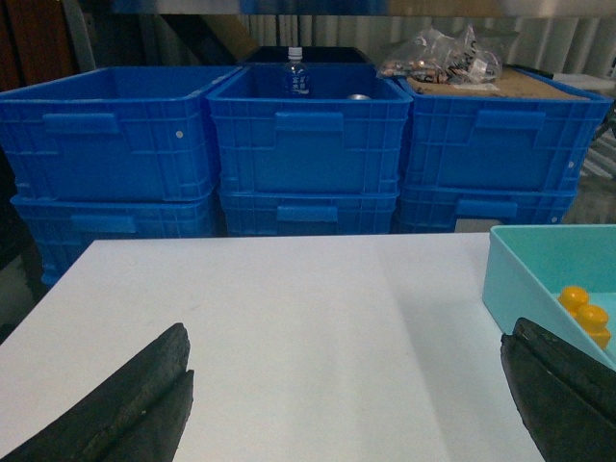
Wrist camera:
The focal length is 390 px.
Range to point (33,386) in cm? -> 37.9
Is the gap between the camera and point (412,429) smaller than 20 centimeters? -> No
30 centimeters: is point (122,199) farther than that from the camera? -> Yes
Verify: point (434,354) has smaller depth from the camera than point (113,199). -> Yes
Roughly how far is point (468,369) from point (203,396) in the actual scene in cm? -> 26.5
